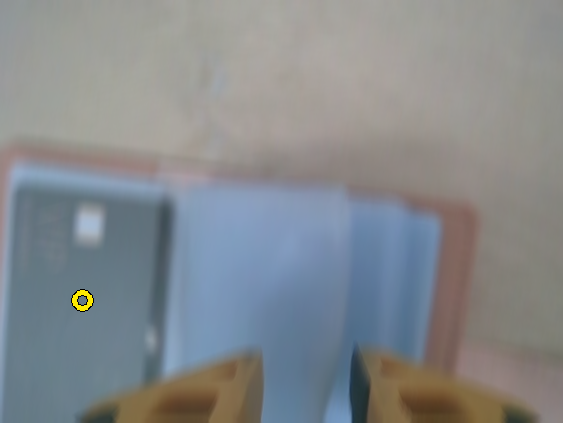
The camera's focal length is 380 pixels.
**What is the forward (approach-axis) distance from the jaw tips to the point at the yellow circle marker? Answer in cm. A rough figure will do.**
3

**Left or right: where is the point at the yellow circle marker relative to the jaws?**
left

